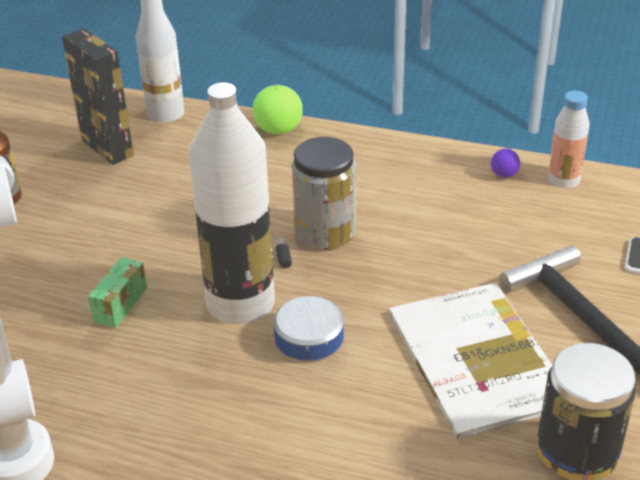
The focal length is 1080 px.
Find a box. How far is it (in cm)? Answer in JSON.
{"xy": [98, 95], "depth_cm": 154.1}
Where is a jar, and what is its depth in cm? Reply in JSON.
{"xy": [324, 193], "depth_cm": 138.3}
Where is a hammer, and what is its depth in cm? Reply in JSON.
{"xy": [571, 298], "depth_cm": 133.4}
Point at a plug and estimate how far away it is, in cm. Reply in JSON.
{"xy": [283, 253], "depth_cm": 142.3}
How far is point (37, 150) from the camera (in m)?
1.65
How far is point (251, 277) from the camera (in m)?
1.30
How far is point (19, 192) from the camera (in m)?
1.55
